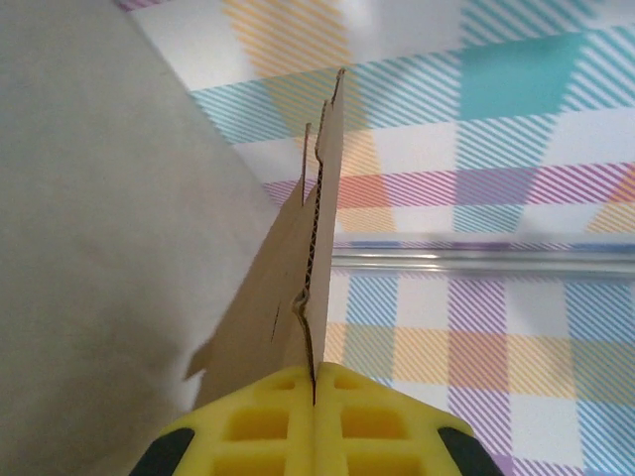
[request] How do the surface at (34, 211) and the surface at (116, 206) compare, which is closer to the camera?
A: the surface at (34, 211) B: the surface at (116, 206)
[reply] A: the surface at (34, 211)
[request] what is distance of the surface at (223, 42) to the camera
A: 325 millimeters B: 227 millimeters C: 110 millimeters D: 158 millimeters
[reply] A: 325 millimeters
[request] Range to the surface at (478, 207)?
A: 529 millimeters B: 313 millimeters C: 185 millimeters
[reply] A: 529 millimeters
[request] Along the viewing direction, how far away is the surface at (519, 404)?
A: 134 millimeters B: 578 millimeters C: 65 millimeters D: 279 millimeters
[reply] B: 578 millimeters
[request] what depth is the surface at (565, 435) at
A: 548 millimeters B: 919 millimeters C: 1541 millimeters
[reply] A: 548 millimeters
